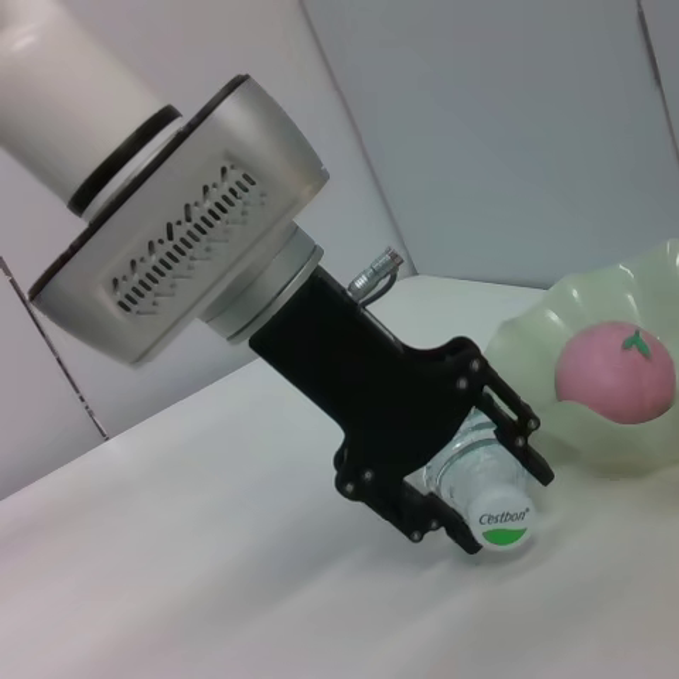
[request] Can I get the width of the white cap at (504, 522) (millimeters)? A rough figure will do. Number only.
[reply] 30
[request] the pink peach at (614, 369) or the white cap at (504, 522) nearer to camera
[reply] white cap
